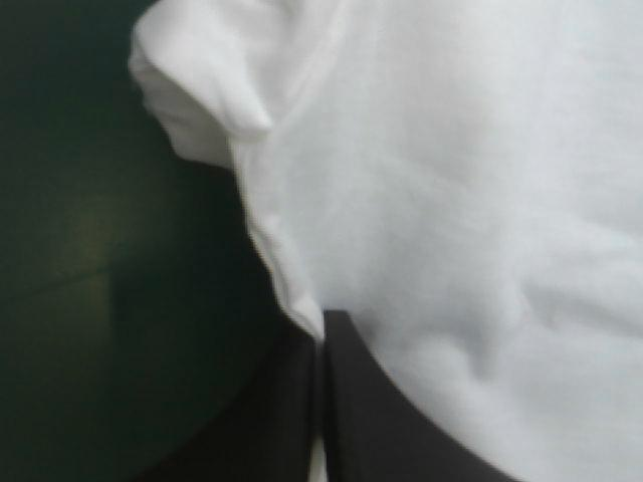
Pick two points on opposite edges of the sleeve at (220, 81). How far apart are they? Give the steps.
Physical size ≈ 3.9 cm
Edges: (137, 81), (305, 81)
Size in pixels = 305 − 137 = 168 px
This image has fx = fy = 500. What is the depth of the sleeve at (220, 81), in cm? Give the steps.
Depth = focal length × physical size ÷ size in pixels = 500 × 3.9 ÷ 168 = 11.6 cm
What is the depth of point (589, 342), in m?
0.135
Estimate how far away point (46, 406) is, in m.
0.131
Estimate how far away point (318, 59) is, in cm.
11.8
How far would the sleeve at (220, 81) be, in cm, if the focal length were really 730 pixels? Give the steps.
Depth = focal length × physical size ÷ size in pixels = 730 × 3.9 ÷ 168 = 16.9 cm
